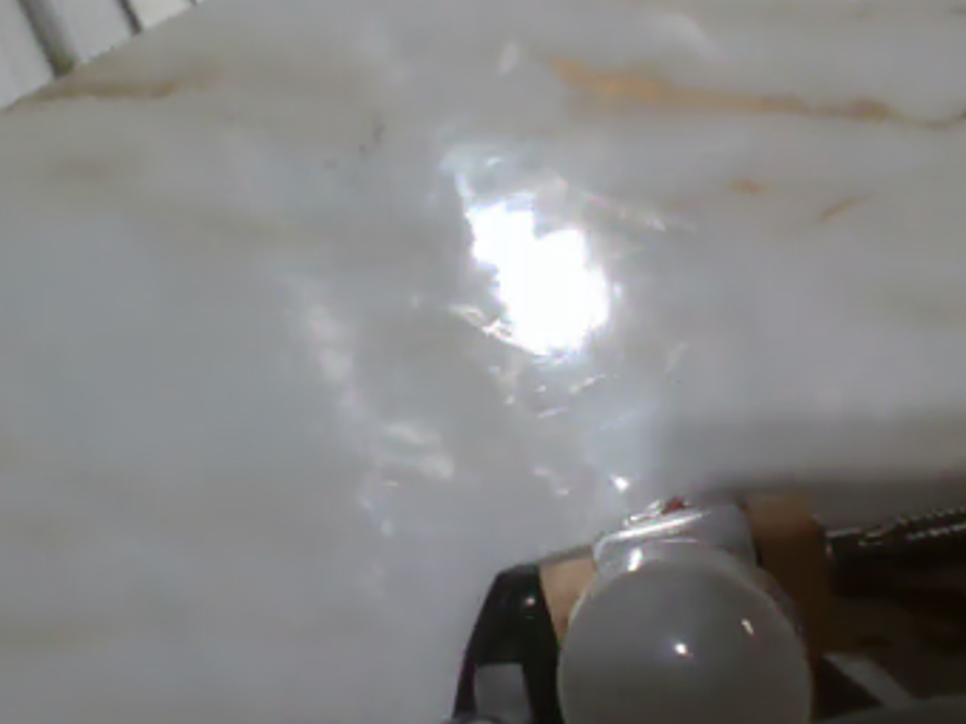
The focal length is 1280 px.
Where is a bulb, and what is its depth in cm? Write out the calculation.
Location: (680, 651)
Edge pixels: (560, 694), (779, 592)
Size in pixels = √((779 - 560)² + (694 - 592)²) = 242 px
True size ≈ 4.4 cm
Depth = focal length × true size / size in pixels = 1280 × 4.4 / 242 = 23.3 cm
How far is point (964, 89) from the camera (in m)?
0.345
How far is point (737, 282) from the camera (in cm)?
35.2
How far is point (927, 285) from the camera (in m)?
0.345
